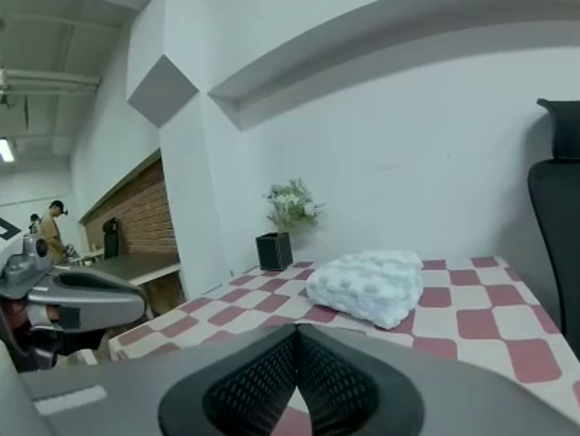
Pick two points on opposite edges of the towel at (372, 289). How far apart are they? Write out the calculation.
Physical size ≈ 22.3 cm
Endpoints: (306, 289), (422, 289)
Size in pixels = 422 - 306 = 116 px
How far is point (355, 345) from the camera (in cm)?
8.1
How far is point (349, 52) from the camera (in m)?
0.626
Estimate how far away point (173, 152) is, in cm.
93.5
